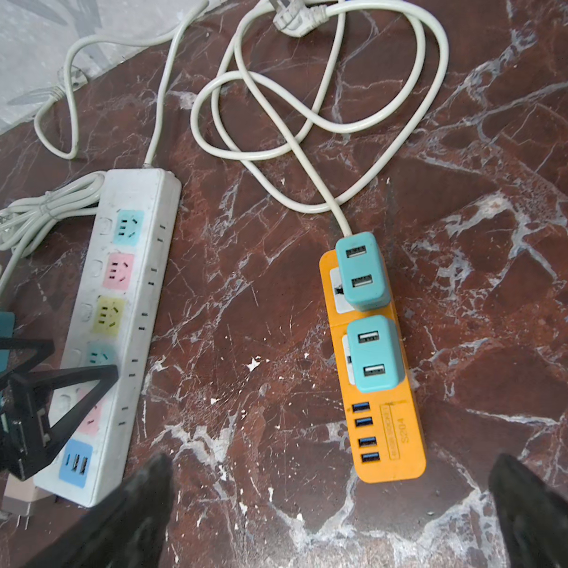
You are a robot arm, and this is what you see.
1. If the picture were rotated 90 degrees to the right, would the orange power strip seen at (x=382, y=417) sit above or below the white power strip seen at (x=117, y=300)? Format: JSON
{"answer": "below"}
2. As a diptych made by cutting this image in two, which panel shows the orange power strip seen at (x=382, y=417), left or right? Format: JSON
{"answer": "right"}
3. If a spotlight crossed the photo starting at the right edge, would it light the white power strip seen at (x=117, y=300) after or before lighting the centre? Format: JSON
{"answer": "after"}
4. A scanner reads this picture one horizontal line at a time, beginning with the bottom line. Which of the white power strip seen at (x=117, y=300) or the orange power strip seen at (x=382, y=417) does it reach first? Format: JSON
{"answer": "the orange power strip"}
